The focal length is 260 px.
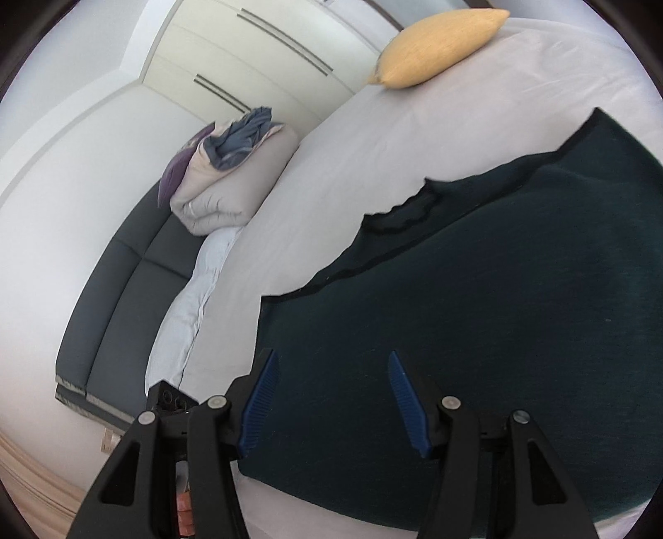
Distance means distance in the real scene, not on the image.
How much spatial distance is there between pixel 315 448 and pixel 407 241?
20.0 cm

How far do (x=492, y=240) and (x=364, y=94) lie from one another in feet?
3.503

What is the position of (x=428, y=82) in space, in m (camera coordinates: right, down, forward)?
(0.219, -0.470, 0.412)

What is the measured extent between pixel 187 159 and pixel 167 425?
1248mm

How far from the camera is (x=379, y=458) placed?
14.0cm

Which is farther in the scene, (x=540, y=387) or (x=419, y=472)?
(x=419, y=472)

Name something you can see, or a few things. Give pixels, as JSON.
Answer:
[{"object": "smooth yellow cushion", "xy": [439, 45]}]

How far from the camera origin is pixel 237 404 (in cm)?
7.8

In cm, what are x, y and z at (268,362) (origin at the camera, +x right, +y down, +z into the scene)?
(-2.9, 3.3, 10.7)

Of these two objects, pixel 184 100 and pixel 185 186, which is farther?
pixel 184 100

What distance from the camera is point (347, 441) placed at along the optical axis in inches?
6.47

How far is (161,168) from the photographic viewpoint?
1.505 m

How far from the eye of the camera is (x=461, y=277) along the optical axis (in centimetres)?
15.2

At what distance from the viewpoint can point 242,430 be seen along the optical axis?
67 mm

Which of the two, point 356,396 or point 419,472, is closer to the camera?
point 419,472

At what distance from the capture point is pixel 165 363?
818 millimetres

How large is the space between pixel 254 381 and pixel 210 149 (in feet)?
3.740

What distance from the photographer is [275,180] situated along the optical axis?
3.663 feet
